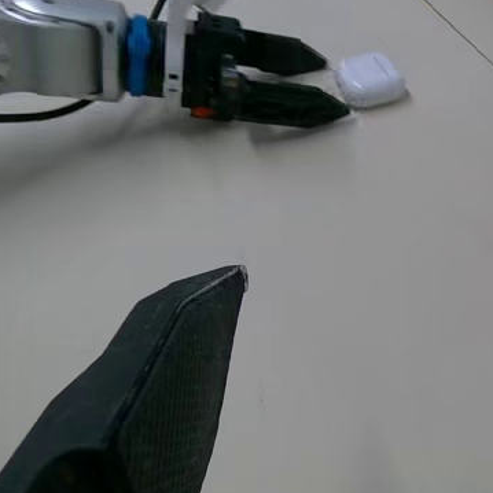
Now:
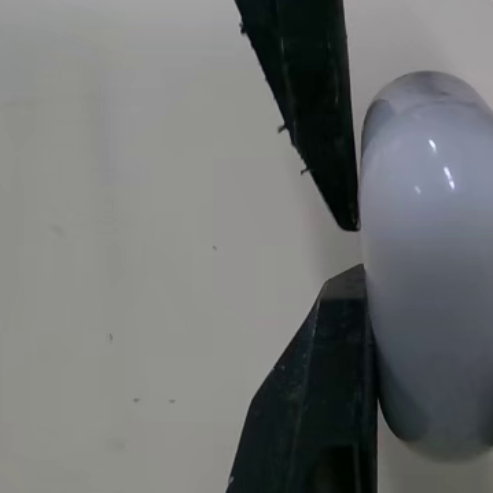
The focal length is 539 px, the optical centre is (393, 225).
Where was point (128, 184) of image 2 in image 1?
[220, 172]
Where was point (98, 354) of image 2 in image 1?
[217, 252]
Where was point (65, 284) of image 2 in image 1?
[193, 224]
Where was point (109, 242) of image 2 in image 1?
[214, 201]
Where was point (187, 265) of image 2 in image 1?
[261, 205]
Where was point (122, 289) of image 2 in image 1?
[225, 221]
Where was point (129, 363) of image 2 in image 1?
[235, 253]
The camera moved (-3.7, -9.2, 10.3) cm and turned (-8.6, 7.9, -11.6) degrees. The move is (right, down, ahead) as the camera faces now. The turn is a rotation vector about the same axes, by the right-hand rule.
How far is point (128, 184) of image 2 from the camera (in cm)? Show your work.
In image 1: (220, 172)
Lens distortion: small
Without the rotation = (220, 172) rotated by (8.6, -7.9, 11.6) degrees = (151, 38)
Parallax in y = 38 - 184 = -146 px
Pixels from centre = 38 - 225 = -187 px
Depth = (focal length × move down - pixels from centre × move ahead) / parallax = (539 × (-9.2) - (-187) × 10.3) / (-146) = (-4958.8 - (-1926.1)) / (-146) = -3032.7 / (-146) = 20.8 cm
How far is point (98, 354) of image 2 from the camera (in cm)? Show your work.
In image 1: (217, 252)
Lens distortion: small
Without the rotation = (217, 252) rotated by (8.6, -7.9, 11.6) degrees = (135, 124)
Parallax in y = 124 - 354 = -230 px
Pixels from centre = 124 - 225 = -101 px
Depth = (focal length × move down - pixels from centre × move ahead) / parallax = (539 × (-9.2) - (-101) × 10.3) / (-230) = (-4958.8 - (-1040.3)) / (-230) = -3918.5 / (-230) = 17.0 cm
